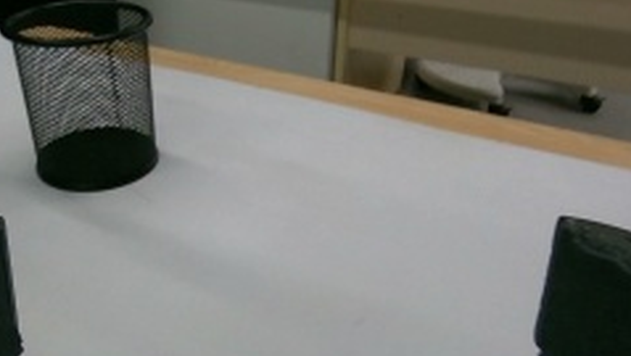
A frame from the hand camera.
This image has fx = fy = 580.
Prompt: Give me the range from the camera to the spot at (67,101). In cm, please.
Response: around 31.7 cm

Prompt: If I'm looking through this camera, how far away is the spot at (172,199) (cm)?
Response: around 34.5 cm

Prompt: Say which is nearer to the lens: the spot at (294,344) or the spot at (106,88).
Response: the spot at (294,344)

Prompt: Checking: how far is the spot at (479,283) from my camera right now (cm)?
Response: around 29.6 cm

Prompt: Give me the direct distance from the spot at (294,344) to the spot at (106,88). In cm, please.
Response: around 18.3 cm

